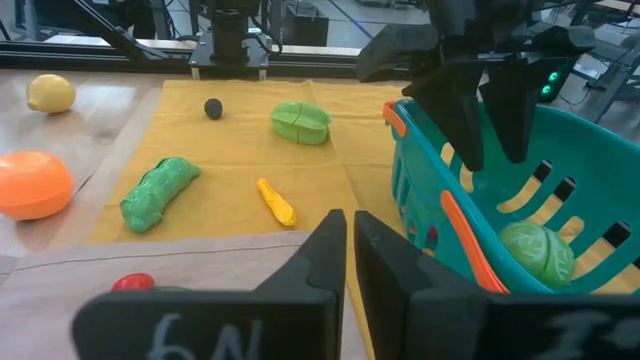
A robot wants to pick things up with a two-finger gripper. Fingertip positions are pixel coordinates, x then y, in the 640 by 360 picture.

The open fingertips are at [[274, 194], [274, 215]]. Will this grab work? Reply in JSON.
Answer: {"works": false, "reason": "too_narrow"}

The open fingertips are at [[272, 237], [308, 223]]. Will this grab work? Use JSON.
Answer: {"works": false, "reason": "slips"}

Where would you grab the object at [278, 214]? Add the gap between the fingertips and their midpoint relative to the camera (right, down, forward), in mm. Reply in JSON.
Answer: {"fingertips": [[256, 209], [291, 197]], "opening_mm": 35, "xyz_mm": [-40, 23, 294]}

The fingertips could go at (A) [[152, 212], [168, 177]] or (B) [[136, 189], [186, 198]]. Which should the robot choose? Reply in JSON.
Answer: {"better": "B", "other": "too_narrow"}

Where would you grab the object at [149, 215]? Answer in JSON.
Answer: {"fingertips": [[123, 187], [199, 201]]}

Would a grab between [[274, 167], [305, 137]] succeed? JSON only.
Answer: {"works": false, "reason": "finger_hits_object"}

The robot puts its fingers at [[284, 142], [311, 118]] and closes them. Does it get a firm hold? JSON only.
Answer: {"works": true}

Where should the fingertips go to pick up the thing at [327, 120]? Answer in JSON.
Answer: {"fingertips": [[265, 123], [332, 139]]}

